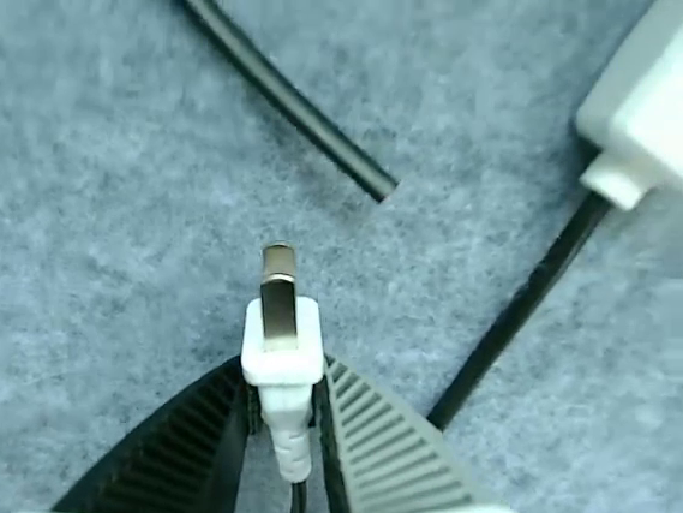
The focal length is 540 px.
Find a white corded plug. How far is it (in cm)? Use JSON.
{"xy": [630, 114], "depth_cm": 9.6}
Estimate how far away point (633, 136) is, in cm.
9.7
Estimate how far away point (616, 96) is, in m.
0.097
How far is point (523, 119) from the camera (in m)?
0.113
